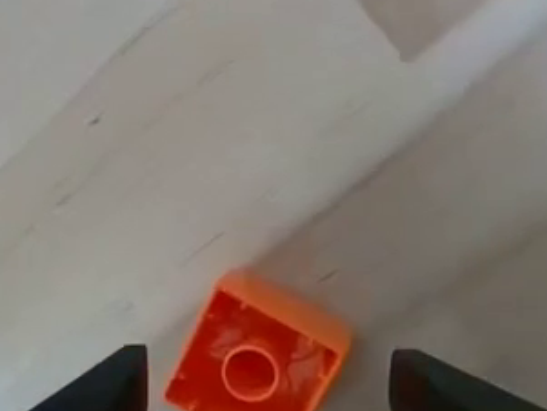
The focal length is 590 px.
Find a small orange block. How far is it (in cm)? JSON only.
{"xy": [266, 348], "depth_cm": 13.1}
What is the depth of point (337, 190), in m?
0.139
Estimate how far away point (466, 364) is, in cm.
13.8
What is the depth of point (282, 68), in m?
0.137
